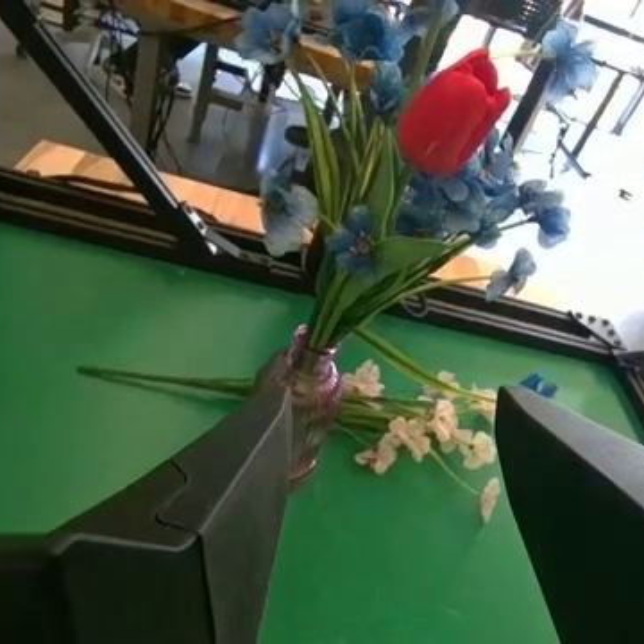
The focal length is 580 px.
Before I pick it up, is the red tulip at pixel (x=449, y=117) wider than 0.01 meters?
Yes
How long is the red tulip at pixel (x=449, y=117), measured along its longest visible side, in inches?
About 1.8 inches
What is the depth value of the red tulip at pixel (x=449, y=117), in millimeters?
About 213 millimeters
